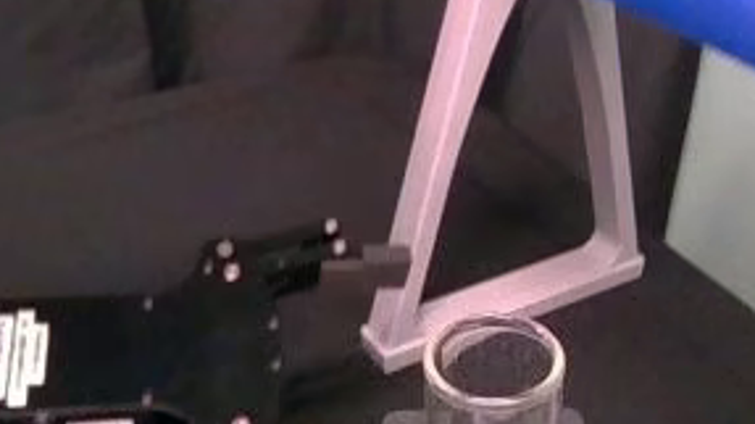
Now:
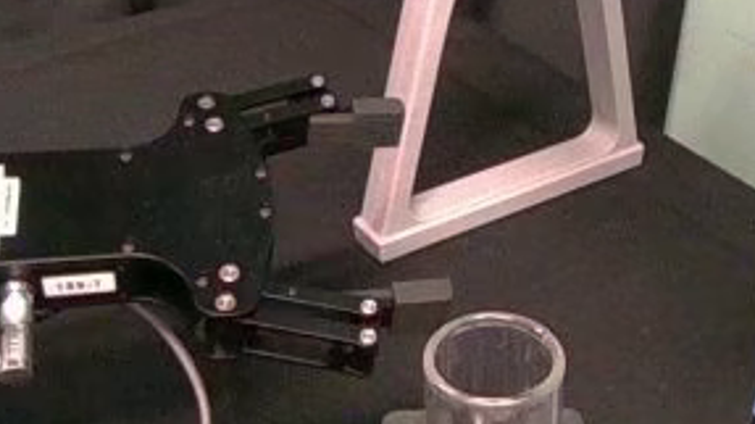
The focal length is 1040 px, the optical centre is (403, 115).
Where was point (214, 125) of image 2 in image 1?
[231, 272]
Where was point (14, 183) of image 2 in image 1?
[43, 329]
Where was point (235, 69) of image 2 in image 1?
[254, 156]
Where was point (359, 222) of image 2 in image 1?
[366, 331]
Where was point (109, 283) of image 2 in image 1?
out of view
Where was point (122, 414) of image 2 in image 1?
out of view
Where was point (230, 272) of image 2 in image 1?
out of view
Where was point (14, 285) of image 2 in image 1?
out of view
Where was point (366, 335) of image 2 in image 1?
out of view
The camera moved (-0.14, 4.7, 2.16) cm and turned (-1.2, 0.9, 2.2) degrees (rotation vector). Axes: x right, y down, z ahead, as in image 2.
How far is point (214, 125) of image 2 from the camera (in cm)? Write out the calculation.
Match in image 1: (231, 272)
Lens distortion: small
Corrected for the turn = (231, 272) rotated by (1.2, -0.9, -2.2) degrees = (220, 257)
Disparity in y = 257 − 125 = 132 px
Pixels from centre = 257 − 115 = 142 px
Depth = (focal length × move down − pixels from centre × move ahead) ÷ disparity = (1040 × 4.7 − 142 × 2.16) ÷ 132 = (4888 − 306.72) ÷ 132 = 4581.28 ÷ 132 = 34.7 cm
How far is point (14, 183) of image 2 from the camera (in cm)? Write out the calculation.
Match in image 1: (43, 329)
Lens distortion: small
Corrected for the turn = (43, 329) rotated by (1.2, -0.9, -2.2) degrees = (34, 321)
Disparity in y = 321 − 183 = 138 px
Pixels from centre = 321 − 115 = 206 px
Depth = (focal length × move down − pixels from centre × move ahead) ÷ disparity = (1040 × 4.7 − 206 × 2.16) ÷ 138 = (4888 − 444.96) ÷ 138 = 4443.04 ÷ 138 = 32.2 cm
